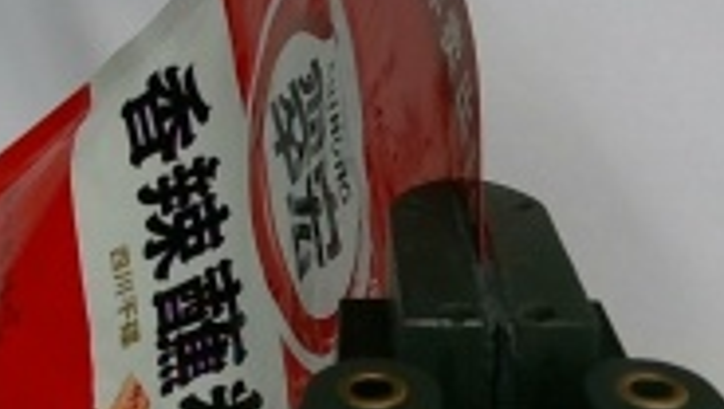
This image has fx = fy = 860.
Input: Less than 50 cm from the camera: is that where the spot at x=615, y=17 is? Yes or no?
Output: yes
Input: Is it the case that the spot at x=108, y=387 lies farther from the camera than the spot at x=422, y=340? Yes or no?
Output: yes
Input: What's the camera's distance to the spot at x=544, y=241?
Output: Along the camera's viewing axis, the spot at x=544, y=241 is 9.8 cm out.
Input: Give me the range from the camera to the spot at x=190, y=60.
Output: The z-distance from the camera to the spot at x=190, y=60 is 21.6 cm.
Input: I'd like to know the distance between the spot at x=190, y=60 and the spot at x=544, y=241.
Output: distance from the spot at x=190, y=60 to the spot at x=544, y=241 is roughly 14.0 cm
